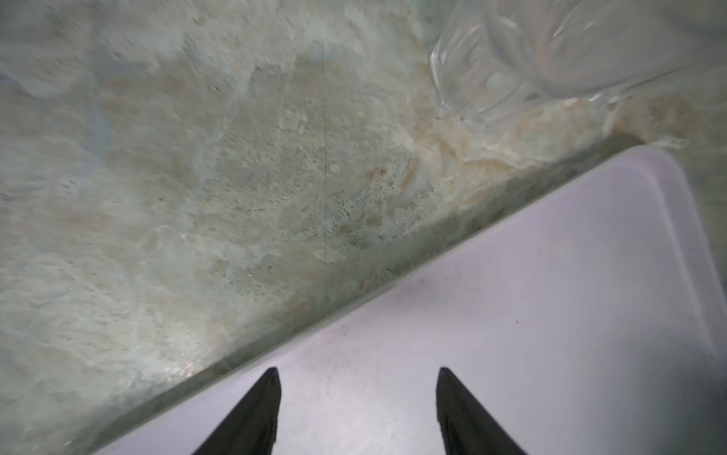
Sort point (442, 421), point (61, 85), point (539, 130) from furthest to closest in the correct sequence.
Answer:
point (539, 130) > point (61, 85) > point (442, 421)

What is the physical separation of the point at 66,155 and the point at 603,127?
0.30 meters

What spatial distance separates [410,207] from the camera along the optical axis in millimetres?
145

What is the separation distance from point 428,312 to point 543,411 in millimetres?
97

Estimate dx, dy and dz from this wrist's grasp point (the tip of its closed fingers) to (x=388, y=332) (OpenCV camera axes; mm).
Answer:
(17, 0, 47)

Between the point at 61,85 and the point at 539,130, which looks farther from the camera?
the point at 539,130

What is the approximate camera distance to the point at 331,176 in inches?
5.45

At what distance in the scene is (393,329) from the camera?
5.59 inches

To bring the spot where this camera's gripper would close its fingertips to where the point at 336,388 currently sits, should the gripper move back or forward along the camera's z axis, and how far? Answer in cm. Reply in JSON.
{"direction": "forward", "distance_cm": 4.4}

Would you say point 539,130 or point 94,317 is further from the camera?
point 539,130

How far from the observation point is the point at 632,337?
16.6 cm

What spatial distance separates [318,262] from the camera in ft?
0.45

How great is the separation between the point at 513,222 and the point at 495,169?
0.03 meters

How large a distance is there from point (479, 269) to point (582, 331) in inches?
3.17

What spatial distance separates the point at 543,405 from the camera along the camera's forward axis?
15.7cm

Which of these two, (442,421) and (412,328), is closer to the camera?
(442,421)

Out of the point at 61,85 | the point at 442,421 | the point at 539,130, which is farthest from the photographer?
the point at 539,130

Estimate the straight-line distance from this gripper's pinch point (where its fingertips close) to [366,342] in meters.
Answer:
0.05

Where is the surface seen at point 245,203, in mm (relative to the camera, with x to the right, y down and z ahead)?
(-58, -14, 132)

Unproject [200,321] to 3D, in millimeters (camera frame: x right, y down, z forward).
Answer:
(-80, 41, 129)

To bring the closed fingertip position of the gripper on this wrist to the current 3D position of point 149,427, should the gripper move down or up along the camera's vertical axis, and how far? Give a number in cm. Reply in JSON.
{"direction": "down", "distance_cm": 3.8}

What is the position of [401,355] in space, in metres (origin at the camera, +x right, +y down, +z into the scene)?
(0.024, 0.063, 0.143)

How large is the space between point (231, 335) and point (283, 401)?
0.139 ft

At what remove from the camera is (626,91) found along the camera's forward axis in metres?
0.17

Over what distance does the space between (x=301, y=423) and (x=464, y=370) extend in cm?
9.5

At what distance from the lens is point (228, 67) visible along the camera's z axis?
0.13 metres

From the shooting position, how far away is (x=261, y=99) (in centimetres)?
13.2
